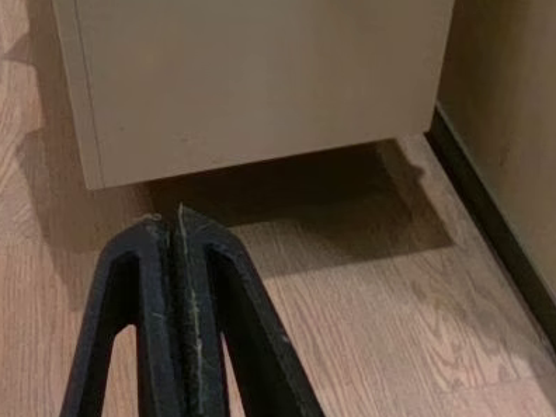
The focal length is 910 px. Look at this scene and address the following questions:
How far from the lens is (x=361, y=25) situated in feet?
3.058

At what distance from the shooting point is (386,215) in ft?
3.608

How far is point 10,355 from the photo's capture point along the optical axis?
922mm

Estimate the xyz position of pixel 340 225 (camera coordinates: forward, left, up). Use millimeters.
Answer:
(1085, -62, -17)

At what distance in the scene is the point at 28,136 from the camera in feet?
3.916

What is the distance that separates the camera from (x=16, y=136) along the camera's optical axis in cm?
119.3

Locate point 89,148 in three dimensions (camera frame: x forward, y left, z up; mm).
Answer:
(922, 200, 66)

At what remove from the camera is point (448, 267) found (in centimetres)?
104.5

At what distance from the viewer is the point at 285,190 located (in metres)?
1.127

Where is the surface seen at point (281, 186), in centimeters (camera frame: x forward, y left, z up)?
(113.5, 0.6, 3.0)

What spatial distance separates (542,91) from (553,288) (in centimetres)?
19.2

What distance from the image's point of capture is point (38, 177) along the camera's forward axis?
3.715 ft

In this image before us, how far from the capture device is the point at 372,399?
911 millimetres
